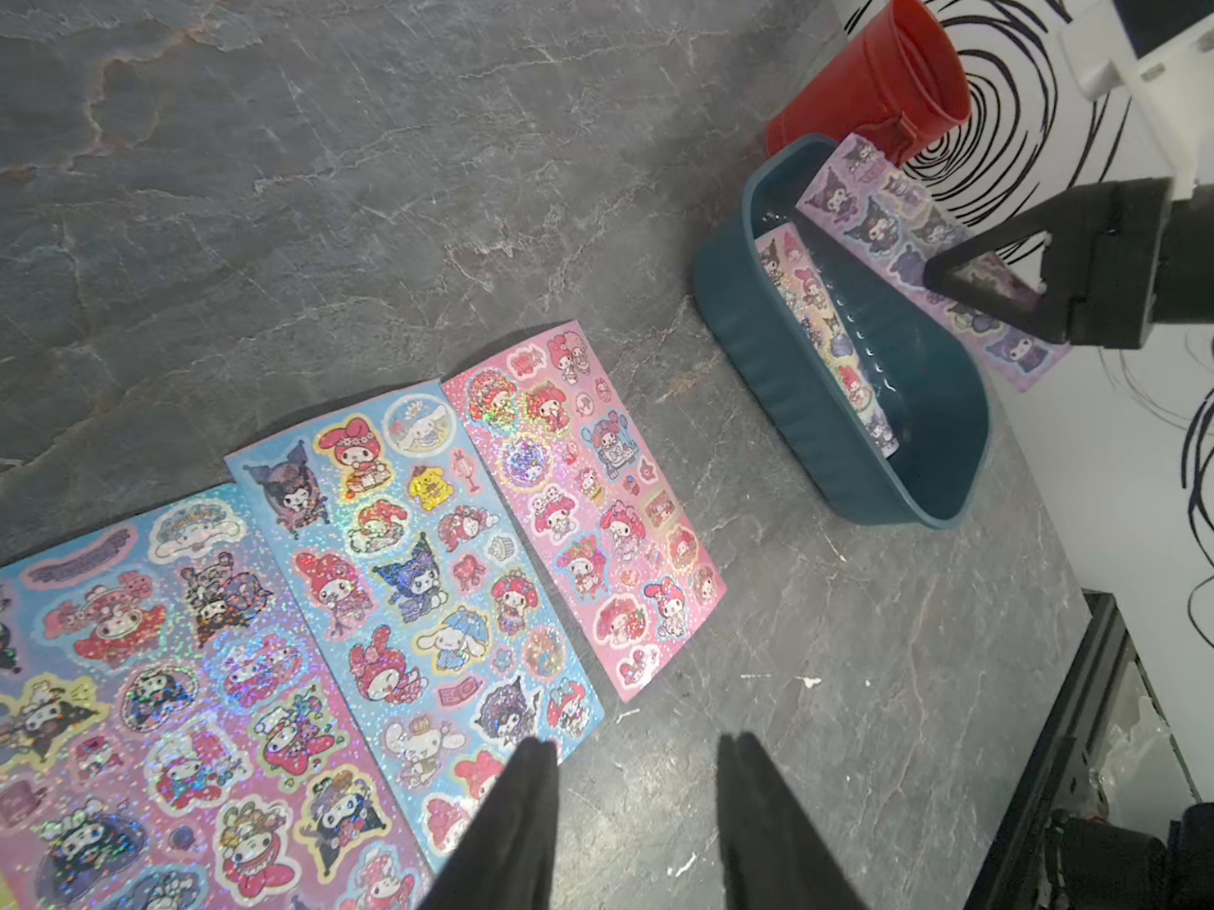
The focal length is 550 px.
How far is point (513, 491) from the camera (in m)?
0.263
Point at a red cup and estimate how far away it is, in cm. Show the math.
Pixel: (884, 77)
Endpoints: (829, 63), (921, 152)
Size in pixels = sqrt((921 - 829)^2 + (152 - 63)^2) = 128 px
Physical size: about 8.9 cm
Depth = focal length * physical size / size in pixels = 550 * 8.9 / 128 = 38.2 cm
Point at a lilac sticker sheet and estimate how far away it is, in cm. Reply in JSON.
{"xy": [875, 204], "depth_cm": 32.9}
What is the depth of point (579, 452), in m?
0.282
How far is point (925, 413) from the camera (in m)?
0.443
